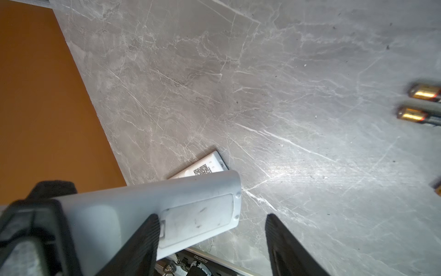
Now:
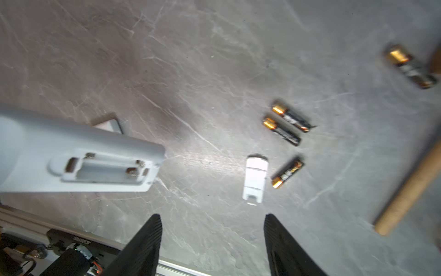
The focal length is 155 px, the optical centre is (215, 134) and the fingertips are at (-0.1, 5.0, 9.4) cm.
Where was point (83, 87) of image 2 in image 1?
[188, 131]
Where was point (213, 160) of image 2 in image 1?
[328, 173]
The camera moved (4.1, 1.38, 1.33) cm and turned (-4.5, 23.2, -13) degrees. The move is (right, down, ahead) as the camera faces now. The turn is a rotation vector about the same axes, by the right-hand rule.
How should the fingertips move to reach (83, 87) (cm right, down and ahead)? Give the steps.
Match in image 1: (188, 131)
Lens distortion: small
With the camera's turn undone = (188, 131) rotated by (4.5, -23.2, 13) degrees = (117, 102)
Shift in x = 117 − 83 = 34 px
Pixels from centre = 117 − 215 = -98 px
Depth = (focal length × move right − pixels from centre × move ahead) / shift = (155 × 4.1 − (-98) × 1.33) / 34 = (635.5 − (-130.34)) / 34 = 765.84 / 34 = 22.5 cm
Right of the camera ≈ -19.3 cm
Down from the camera ≈ -6.3 cm
Offset = (right, down, depth) − fingertips = (-19.3, -6.3, 22.5) − (-0.1, 5.0, 9.4) = (-19.2, -11.3, 13.1) cm
If I closed now, would that point be between the fingertips? no
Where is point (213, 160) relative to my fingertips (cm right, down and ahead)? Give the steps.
Match in image 1: (328, 173)
Lens distortion: small
With the camera's turn undone = (328, 173) rotated by (4.5, -23.2, 13) degrees = (242, 169)
Shift in x = 242 − 213 = 29 px
Pixels from centre = 242 − 215 = 27 px
Depth = (focal length × move right − pixels from centre × move ahead) / shift = (155 × 4.1 − 27 × 1.33) / 29 = (635.5 − 35.91) / 29 = 599.59 / 29 = 20.7 cm
Right of the camera = (x − centre x) × depth / focal length = (213 − 215) × 20.7 / 155 = -0.3 cm
Down from the camera = (y − centre y) × depth / focal length = (160 − 134) × 20.7 / 155 = 3.5 cm
Offset = (right, down, depth) − fingertips = (-0.3, 3.5, 20.7) − (-0.1, 5.0, 9.4) = (-0.2, -1.5, 11.3) cm
If I closed now, would that point be between the fingertips? no
